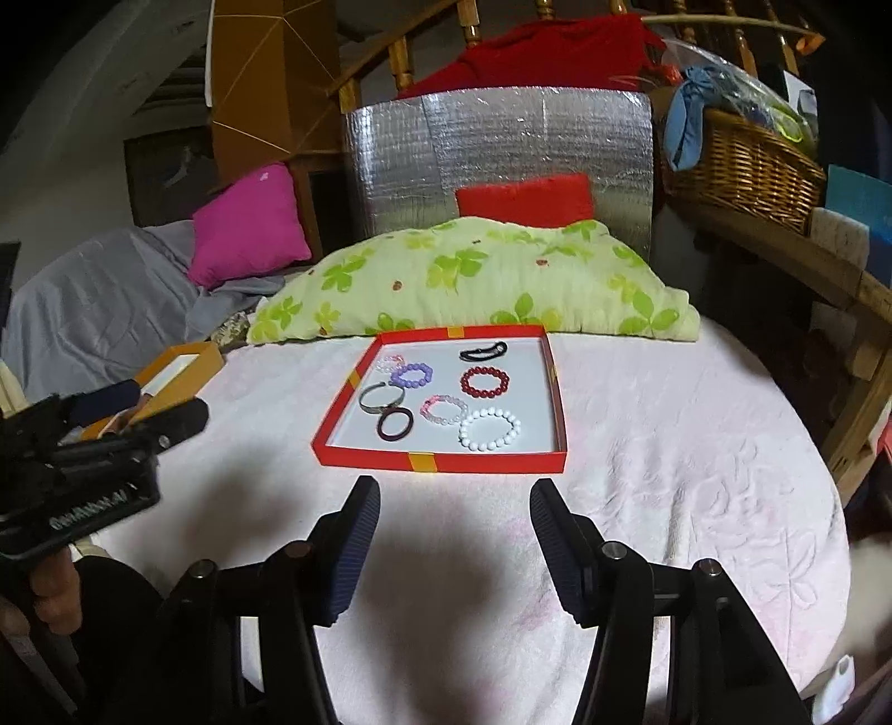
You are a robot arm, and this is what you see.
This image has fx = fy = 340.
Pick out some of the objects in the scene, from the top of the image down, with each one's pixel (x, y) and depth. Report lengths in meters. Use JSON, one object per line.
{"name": "magenta pillow", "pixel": [253, 228], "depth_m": 0.761}
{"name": "green floral pillow", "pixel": [576, 277], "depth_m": 0.512}
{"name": "black bracelet", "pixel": [499, 349], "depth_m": 0.506}
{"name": "orange cardboard box", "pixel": [178, 374], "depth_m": 0.501}
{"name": "red shallow box", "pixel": [328, 453], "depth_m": 0.346}

